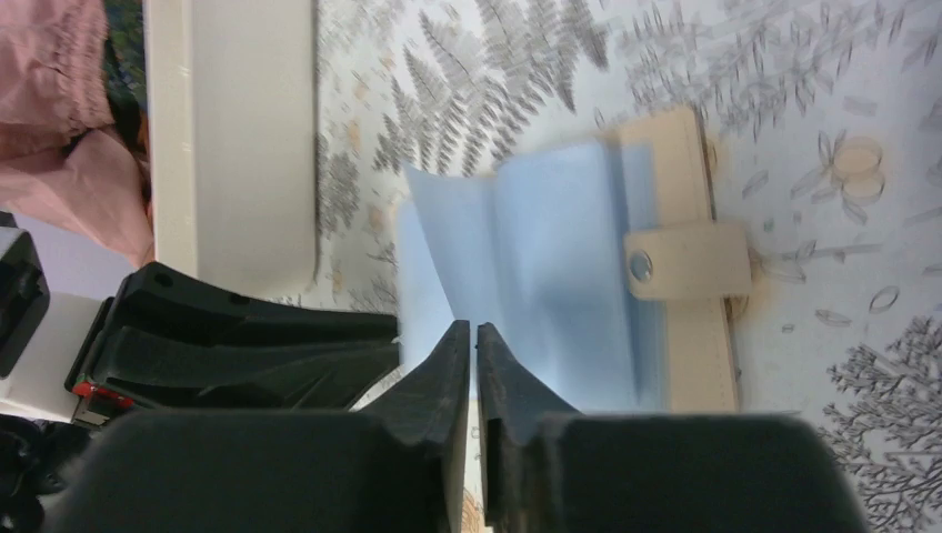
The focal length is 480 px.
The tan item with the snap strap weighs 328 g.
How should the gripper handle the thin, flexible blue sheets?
Gently, without creasing them
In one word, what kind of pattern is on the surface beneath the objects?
Botanical
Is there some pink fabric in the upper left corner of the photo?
Yes, there is
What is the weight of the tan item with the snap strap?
328 g
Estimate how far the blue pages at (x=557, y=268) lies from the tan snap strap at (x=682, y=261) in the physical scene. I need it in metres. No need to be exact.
0.05
